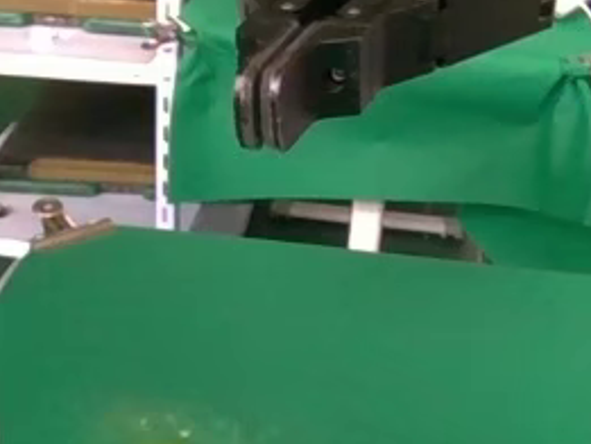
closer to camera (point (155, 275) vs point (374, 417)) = Point (374, 417).
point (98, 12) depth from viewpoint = 1.64 m.
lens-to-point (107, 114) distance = 2.09 m.
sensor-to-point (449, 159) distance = 1.41 m.
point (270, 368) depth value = 0.68 m.
